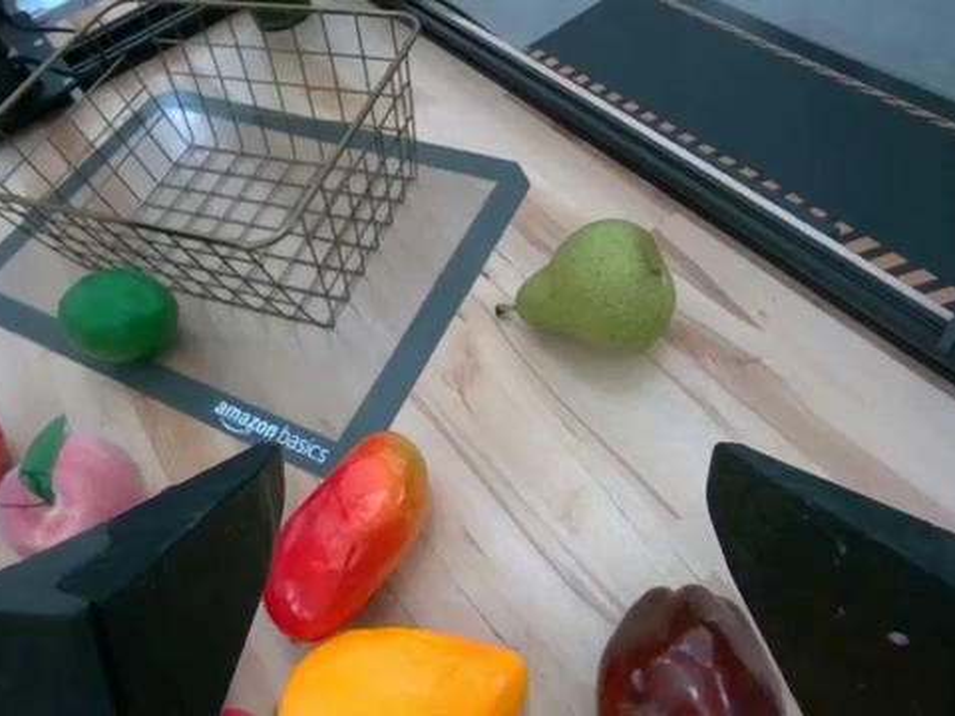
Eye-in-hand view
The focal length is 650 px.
If this shot were displayed unmirrored, unlike a selfie preview, is the matte green pear @ [597, 297] on the left or right of the red mango @ [349, 534]?
Right.

Turning the photo 90 degrees so its right edge becomes the bottom, would the red mango @ [349, 534] be above or below the gripper?
Above.

